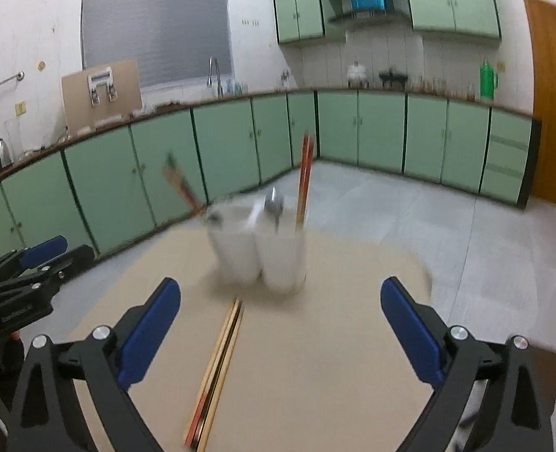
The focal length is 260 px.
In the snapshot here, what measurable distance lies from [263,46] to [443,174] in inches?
87.47

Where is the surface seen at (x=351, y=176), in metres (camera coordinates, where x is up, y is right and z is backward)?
(0.436, 0.659, -2.178)

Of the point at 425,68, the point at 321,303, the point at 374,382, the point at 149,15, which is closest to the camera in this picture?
the point at 374,382

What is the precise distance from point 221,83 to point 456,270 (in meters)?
2.376

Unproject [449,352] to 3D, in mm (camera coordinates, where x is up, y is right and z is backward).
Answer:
(-43, 56, -62)

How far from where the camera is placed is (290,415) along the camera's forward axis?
0.223 metres

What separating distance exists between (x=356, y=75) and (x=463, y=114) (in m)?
1.111

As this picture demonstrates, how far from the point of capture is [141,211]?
1.455m

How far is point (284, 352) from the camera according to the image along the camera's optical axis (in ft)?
0.985

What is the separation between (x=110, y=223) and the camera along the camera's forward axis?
131.4cm

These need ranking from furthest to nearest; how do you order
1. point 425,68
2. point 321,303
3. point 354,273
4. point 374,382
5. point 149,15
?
point 425,68 > point 149,15 > point 354,273 > point 321,303 > point 374,382

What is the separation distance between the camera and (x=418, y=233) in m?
1.333

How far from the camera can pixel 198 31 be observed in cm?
170.6

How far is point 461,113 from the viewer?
1410 mm

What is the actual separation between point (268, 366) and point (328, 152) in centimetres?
248.1

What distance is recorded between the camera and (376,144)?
209.6cm

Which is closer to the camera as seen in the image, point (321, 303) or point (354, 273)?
point (321, 303)

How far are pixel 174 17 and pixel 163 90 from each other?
70.7 centimetres

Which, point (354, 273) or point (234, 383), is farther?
point (354, 273)

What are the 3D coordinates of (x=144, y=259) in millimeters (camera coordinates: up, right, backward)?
(-76, -290, -497)

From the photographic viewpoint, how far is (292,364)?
0.930 feet

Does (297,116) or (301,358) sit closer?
(301,358)

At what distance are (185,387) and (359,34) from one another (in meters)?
3.049
